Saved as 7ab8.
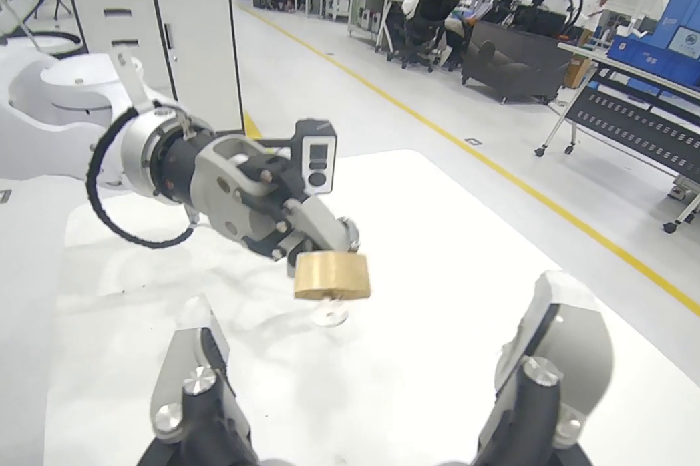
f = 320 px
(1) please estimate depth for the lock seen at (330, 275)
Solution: 197mm
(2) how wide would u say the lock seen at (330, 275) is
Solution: 31mm
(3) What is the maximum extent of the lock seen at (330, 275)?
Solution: 48mm
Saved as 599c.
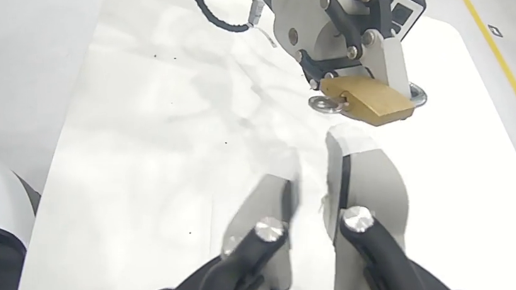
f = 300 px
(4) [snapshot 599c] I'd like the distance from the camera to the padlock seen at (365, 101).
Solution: 160mm
